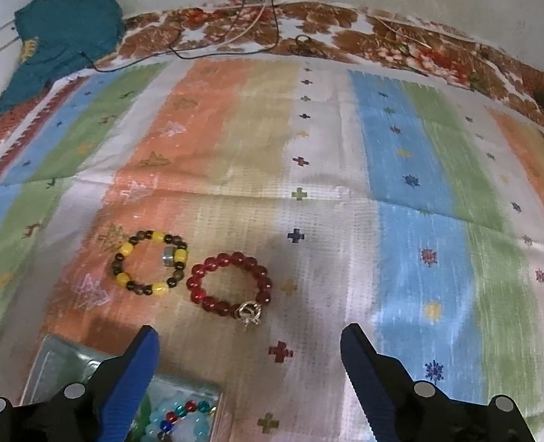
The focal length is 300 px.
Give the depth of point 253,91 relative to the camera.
47.0 centimeters or so.
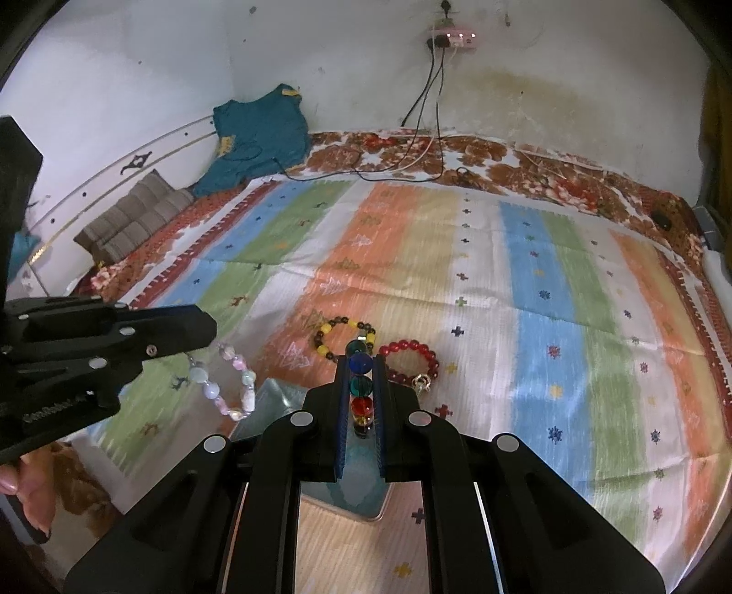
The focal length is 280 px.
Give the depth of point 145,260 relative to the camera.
52.7 centimeters or so.
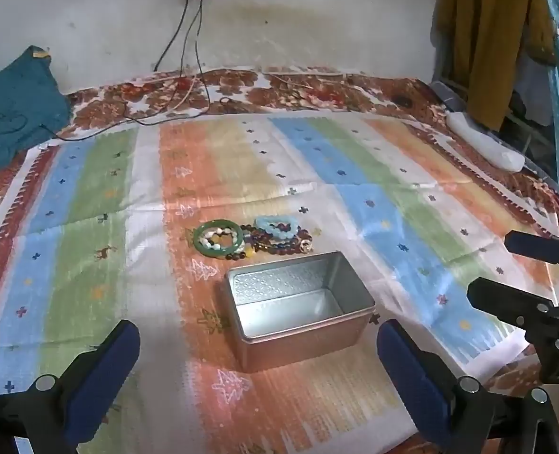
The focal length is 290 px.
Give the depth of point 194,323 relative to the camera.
30.5 centimeters or so.
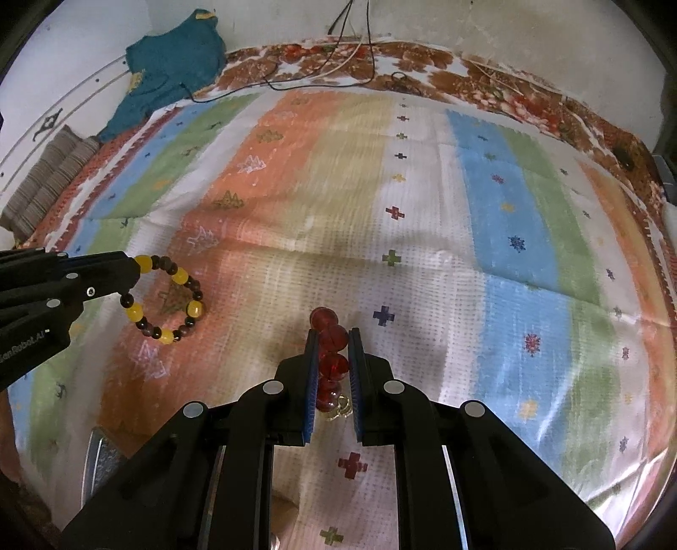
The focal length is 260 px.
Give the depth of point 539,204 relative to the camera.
26.5 centimeters or so.
